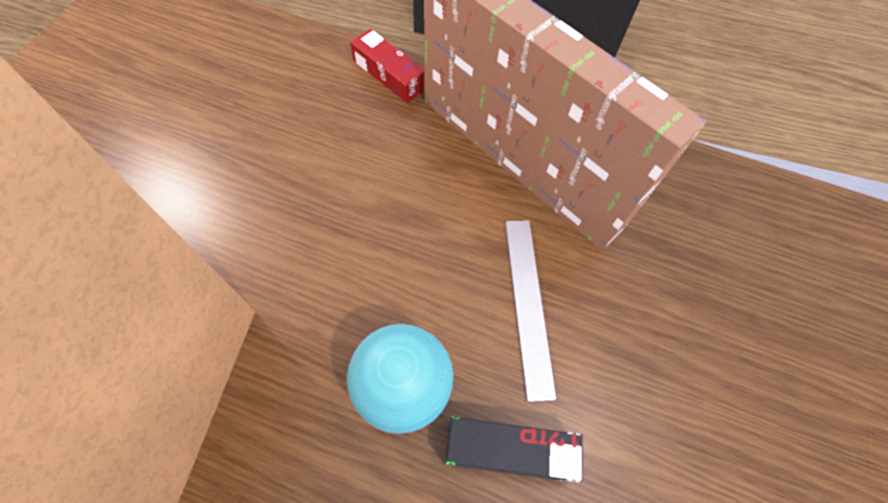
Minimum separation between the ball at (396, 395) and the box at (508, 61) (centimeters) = 13
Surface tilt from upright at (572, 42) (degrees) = 90
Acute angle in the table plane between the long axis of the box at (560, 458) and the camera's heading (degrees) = 87
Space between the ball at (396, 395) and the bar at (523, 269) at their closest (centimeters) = 5
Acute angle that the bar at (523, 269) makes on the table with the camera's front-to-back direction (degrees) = 7
